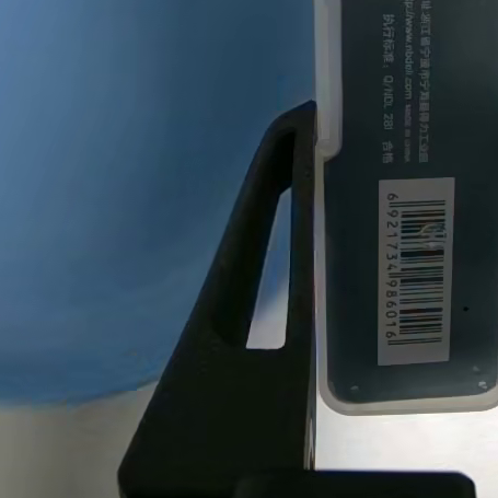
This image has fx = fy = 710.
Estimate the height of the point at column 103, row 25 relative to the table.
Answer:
0.0 centimeters
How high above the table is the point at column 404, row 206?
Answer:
10.4 centimeters
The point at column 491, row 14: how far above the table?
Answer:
10.9 centimeters
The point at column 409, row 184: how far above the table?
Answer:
10.5 centimeters
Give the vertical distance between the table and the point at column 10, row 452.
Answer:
0.0 centimeters
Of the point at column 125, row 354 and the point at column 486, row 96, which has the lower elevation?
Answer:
the point at column 125, row 354
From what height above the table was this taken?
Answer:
22.3 centimeters
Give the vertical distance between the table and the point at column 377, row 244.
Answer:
10.3 centimeters
